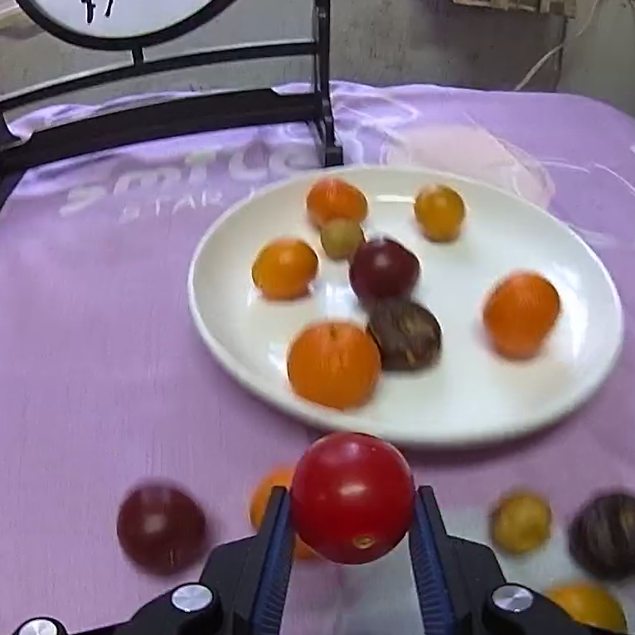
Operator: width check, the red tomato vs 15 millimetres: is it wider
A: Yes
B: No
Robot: A
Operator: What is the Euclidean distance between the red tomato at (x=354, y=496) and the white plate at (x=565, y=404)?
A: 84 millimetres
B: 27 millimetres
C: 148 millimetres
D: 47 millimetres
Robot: C
